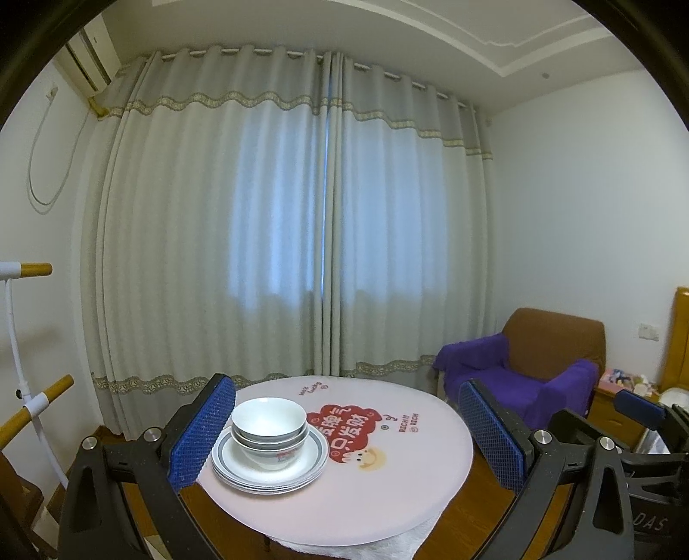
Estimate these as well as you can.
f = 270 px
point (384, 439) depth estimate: 0.38 m
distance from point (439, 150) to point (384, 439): 1.62 m
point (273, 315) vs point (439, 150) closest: point (273, 315)
